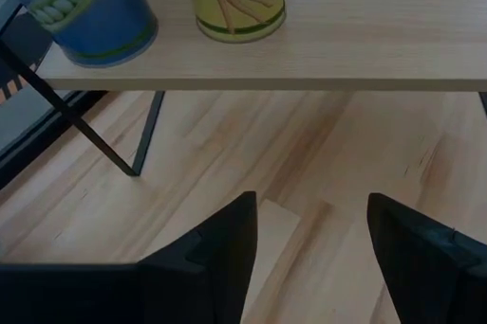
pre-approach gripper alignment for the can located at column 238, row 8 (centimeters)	left: 4, then up: 8
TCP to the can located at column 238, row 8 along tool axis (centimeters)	12
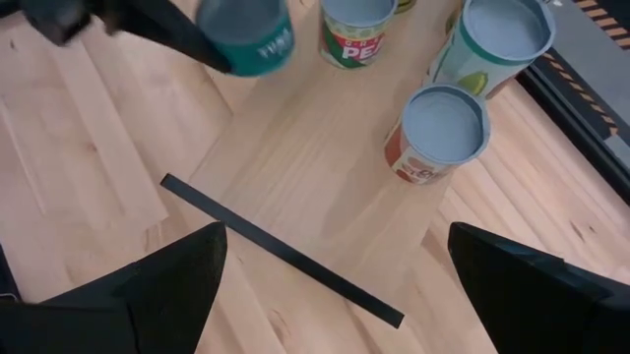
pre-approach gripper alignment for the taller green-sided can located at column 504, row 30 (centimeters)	right: 13, then up: 8
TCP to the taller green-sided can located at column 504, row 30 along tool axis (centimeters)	15
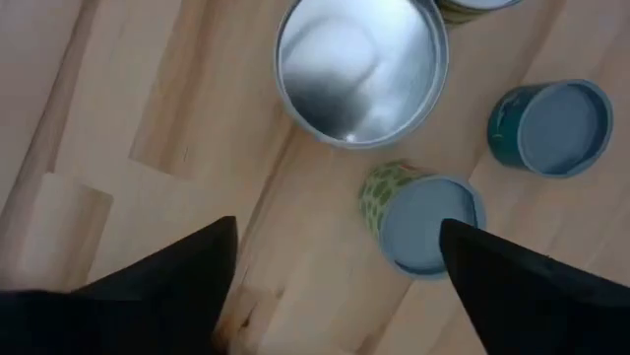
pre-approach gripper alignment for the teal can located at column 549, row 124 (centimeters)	right: 14, then up: 2
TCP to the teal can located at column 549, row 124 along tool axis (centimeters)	11
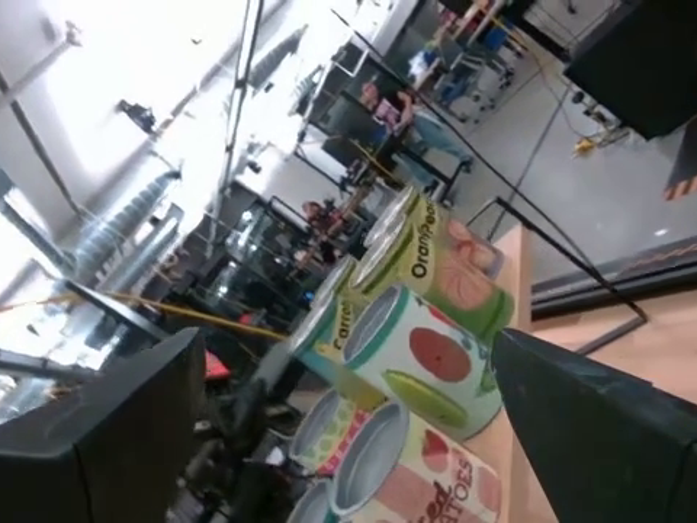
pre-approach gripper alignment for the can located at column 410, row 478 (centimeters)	right: 3, then down: 11
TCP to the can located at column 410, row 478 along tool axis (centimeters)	7
